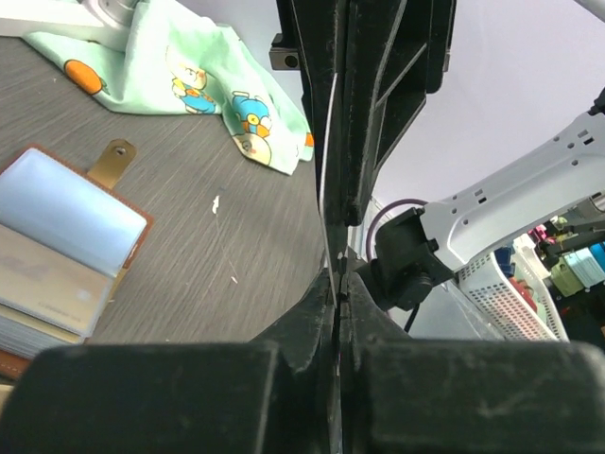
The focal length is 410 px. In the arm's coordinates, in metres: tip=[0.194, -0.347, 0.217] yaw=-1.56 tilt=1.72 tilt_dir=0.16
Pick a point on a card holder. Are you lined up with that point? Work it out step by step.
Card holder: at (124, 222)
Where the gripper would land if lowered vertically: (97, 452)
Gap right in the image ≈ -0.059 m, after correcting for the viewing angle (in raw pixels, the point is right of the landing spot)
Gap up in the image ≈ 0.149 m
Image right, in the arm's axes = (cos(yaw), sin(yaw)) = (cos(-1.56), sin(-1.56)) = (0.011, -1.000)
Image up, in the arm's axes = (-sin(yaw), cos(yaw)) = (1.000, 0.011)
Move = gap right * image right + gap up * image up = -0.059 * (0.011, -1.000) + 0.149 * (1.000, 0.011) = (0.148, 0.061) m
Target = tip + move = (0.194, -0.347) + (0.148, 0.061) = (0.342, -0.286) m
Length of the move = sqrt(0.148^2 + 0.061^2) = 0.160 m
Lined up (within 0.02 m)? 0.160 >= 0.02, so no
